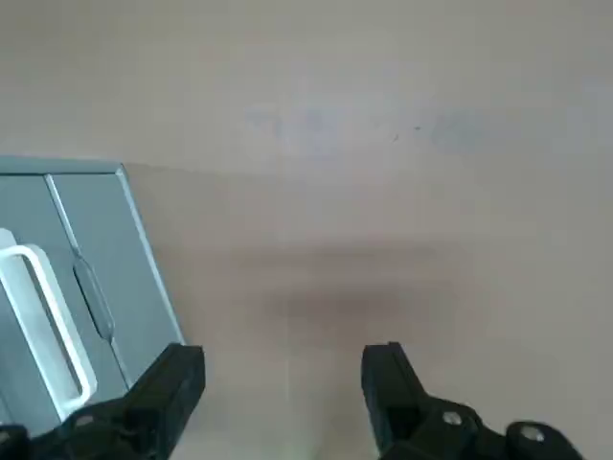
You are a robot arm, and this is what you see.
Give the depth of point [383, 139] relative to the camera. In millimeters, please. 565 mm.
Give the depth of point [166, 146] relative to the camera. In millimeters, please. 577 mm.
Give the depth of point [256, 17] relative to the camera. In millimeters, please. 544 mm.
Give the depth of point [416, 269] relative to the camera. In millimeters, please. 596 mm.
